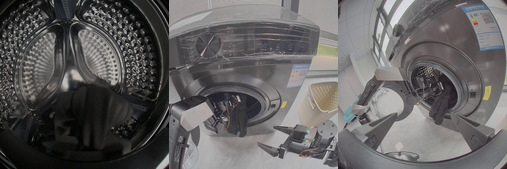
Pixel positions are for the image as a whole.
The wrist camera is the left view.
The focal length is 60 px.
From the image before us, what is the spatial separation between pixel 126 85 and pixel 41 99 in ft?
1.261

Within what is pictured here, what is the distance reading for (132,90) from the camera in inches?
8.51

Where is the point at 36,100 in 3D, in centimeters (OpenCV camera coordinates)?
(-19.0, 6.3, 18.2)

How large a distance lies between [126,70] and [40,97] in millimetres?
388

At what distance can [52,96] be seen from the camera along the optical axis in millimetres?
180

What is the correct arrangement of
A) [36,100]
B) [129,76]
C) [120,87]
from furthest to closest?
1. [120,87]
2. [129,76]
3. [36,100]

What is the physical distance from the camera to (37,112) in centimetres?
19.3

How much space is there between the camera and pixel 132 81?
0.213 m

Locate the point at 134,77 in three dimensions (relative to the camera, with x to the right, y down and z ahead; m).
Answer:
(0.220, -0.028, 0.201)

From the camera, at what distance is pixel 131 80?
219 mm

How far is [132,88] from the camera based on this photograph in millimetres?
216

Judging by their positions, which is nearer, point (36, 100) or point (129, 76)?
point (36, 100)

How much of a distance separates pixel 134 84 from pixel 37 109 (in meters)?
0.434

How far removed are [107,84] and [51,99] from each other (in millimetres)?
237

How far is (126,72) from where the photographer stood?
23.5 centimetres

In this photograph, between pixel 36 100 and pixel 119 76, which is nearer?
pixel 36 100

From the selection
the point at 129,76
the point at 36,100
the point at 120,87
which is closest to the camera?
the point at 36,100

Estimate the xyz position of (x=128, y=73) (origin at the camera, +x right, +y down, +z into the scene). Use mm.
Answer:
(209, -51, 224)

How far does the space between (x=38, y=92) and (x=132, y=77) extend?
0.396 m

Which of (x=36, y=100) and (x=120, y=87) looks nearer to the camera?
(x=36, y=100)

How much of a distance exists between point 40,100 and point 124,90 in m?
0.387

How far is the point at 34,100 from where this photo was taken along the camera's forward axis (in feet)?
0.598

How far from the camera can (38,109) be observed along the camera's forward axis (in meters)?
0.190
